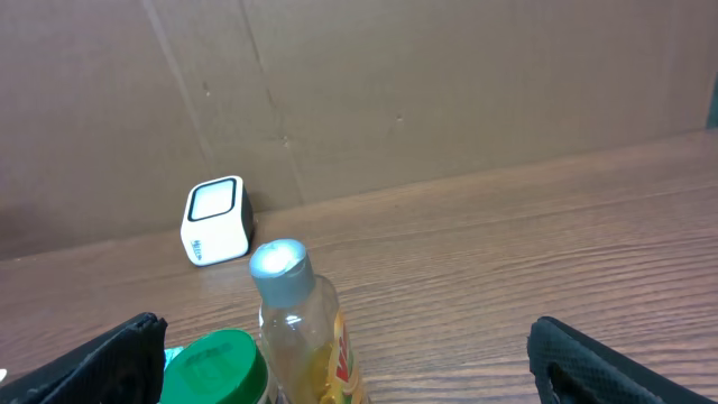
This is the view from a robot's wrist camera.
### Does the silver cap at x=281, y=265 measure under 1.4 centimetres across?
no

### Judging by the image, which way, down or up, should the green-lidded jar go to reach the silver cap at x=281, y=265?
up

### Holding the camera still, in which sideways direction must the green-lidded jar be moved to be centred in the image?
right

